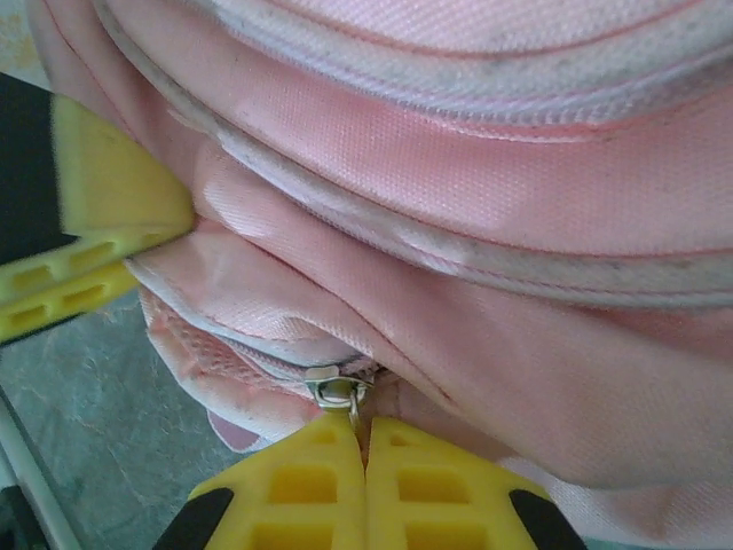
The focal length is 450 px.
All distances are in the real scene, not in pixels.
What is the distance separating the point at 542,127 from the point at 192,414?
0.219 meters

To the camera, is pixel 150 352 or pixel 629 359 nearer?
pixel 629 359

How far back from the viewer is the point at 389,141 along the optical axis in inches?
2.54

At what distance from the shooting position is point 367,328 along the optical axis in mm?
72

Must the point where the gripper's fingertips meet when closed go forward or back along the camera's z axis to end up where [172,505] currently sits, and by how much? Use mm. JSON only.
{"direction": "forward", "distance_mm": 130}

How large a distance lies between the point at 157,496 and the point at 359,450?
0.210 metres

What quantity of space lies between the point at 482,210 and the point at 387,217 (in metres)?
0.014

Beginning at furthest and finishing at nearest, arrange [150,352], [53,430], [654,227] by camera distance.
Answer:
1. [53,430]
2. [150,352]
3. [654,227]

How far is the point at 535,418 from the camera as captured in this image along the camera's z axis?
0.216ft

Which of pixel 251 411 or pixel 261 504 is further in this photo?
pixel 251 411

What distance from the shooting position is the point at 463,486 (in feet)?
0.221

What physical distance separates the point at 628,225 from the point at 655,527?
2.15 inches

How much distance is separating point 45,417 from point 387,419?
14.26 inches

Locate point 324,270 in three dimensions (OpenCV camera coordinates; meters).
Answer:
(-0.008, 0.000, 0.073)

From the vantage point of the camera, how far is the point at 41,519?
314mm

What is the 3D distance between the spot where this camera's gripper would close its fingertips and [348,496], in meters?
0.032

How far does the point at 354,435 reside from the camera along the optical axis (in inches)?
3.15

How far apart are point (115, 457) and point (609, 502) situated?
280mm

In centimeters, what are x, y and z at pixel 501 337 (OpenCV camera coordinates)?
(2.0, 1.0, 6.9)

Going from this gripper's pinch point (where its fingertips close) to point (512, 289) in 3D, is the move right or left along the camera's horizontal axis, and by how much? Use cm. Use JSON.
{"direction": "right", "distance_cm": 2.0}

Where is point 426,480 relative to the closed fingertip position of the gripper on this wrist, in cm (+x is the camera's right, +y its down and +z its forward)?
(0.8, -0.2, -2.3)

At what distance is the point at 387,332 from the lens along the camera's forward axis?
0.229 feet

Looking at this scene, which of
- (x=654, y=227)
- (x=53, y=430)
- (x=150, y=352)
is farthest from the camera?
(x=53, y=430)

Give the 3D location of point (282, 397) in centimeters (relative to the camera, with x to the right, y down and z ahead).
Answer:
(-1.9, 2.7, 9.7)

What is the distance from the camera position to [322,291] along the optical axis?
7.6cm

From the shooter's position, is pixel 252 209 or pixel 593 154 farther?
pixel 252 209

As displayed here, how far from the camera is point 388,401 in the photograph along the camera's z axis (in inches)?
3.31
